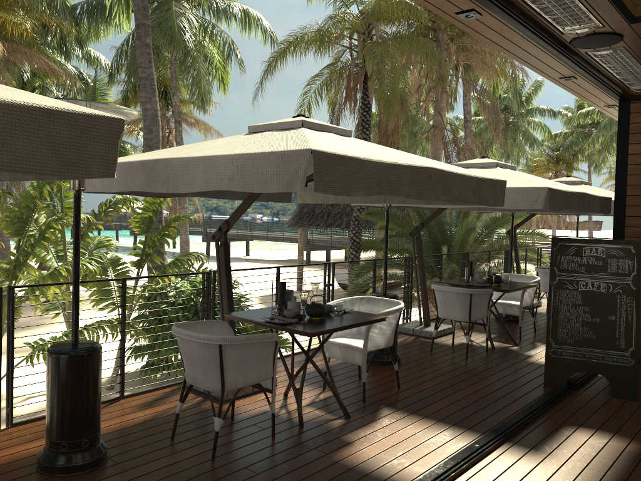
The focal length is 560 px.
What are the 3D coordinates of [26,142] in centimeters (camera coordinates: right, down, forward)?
(-91, -27, 171)

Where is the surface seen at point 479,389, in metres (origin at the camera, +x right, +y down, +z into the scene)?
(1.45, 1.45, 5.06)

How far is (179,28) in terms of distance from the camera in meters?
20.2

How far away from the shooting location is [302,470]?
11.0 feet

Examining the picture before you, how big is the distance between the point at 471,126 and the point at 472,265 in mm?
15572

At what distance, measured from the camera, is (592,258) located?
526 cm

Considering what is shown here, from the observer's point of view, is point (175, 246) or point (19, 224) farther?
point (175, 246)

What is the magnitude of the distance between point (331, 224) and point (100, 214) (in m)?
13.5

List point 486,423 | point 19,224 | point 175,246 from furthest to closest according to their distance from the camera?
point 175,246, point 19,224, point 486,423

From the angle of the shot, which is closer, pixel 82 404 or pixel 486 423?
pixel 82 404

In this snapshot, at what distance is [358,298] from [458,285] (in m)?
1.98

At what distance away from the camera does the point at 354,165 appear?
296cm

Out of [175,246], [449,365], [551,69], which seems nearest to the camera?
[551,69]

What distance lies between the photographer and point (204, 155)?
328 centimetres

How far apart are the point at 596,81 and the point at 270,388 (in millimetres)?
4303

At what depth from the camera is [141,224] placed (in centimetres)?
986

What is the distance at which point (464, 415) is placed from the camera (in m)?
4.37

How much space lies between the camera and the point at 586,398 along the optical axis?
4884mm

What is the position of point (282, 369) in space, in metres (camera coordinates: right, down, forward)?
(-0.38, 1.38, 5.50)

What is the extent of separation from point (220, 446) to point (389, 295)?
2.62 metres

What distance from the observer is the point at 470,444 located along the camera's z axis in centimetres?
374

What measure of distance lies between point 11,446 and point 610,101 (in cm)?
680

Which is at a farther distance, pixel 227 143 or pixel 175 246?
pixel 175 246
